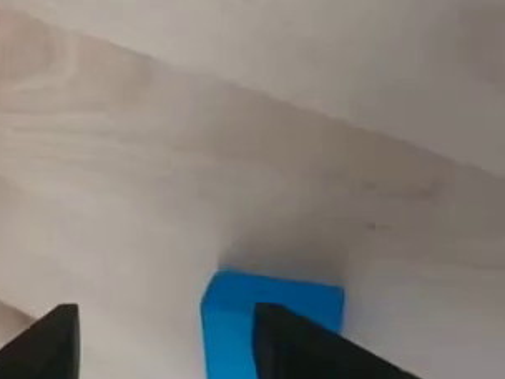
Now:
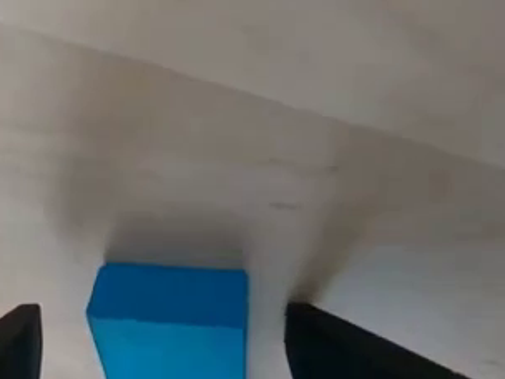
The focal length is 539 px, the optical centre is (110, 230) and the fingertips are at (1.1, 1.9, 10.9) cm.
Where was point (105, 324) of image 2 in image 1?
[213, 330]
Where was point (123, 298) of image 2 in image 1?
[230, 304]
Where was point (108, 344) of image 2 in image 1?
[213, 349]
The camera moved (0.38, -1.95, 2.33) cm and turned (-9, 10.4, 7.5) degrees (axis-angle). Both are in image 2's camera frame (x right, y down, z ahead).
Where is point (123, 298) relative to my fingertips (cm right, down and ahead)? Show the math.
In image 1: (230, 304)
Lens distortion: small
With the camera's turn undone = (230, 304) rotated by (9, -10.4, -7.5) degrees = (133, 209)
Disparity in y = 209 - 298 = -89 px
Pixels from centre = 209 - 230 = -21 px
Depth = (focal length * move down - pixels from centre * move ahead) / disparity = (539 * (-1.95) - (-21) * 2.33) / (-89) = (-1051.05 - (-48.93)) / (-89) = -1002.12 / (-89) = 11.3 cm
Right of the camera = (x - centre x) * depth / focal length = (123 - 110) * 11.3 / 539 = 0.3 cm
Down from the camera = (y - centre y) * depth / focal length = (298 - 230) * 11.3 / 539 = 1.4 cm
Offset = (right, down, depth) - fingertips = (0.3, 1.4, 11.3) - (1.1, 1.9, 10.9) = (-0.8, -0.5, 0.4) cm
Between the fingers? yes
